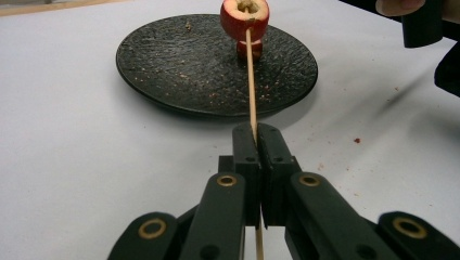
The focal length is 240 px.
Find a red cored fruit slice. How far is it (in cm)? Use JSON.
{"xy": [239, 20], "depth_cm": 17.3}
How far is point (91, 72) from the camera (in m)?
0.245
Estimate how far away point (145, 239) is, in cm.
5.3
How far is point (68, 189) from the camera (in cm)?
15.1
